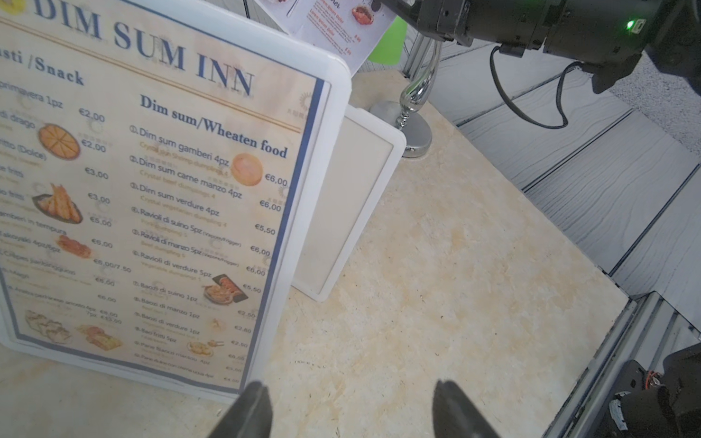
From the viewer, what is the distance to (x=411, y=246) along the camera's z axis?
1.637 ft

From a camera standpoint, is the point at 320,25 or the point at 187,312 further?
the point at 320,25

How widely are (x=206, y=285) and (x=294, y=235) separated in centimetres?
8.0

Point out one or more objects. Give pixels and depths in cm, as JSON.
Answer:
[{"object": "standing DIM SUM INN menu", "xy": [114, 185], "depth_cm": 19.1}]

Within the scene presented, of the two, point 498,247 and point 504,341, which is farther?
point 498,247

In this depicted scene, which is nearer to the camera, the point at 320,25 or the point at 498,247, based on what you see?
the point at 320,25

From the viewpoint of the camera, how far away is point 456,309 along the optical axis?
0.460 metres

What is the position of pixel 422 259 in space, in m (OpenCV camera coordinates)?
(0.110, 0.058, 0.491)

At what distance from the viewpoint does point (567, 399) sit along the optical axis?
1.442 ft

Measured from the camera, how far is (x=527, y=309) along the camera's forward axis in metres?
0.506

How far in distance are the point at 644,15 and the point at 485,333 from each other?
1.226ft

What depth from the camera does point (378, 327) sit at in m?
0.403

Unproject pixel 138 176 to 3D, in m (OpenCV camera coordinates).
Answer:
(-0.128, -0.024, 0.187)

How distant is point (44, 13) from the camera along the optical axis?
0.146 m

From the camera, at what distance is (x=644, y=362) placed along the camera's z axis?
0.501 metres

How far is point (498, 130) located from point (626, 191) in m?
0.267

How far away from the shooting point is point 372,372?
1.207 feet

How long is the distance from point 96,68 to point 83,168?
59 millimetres
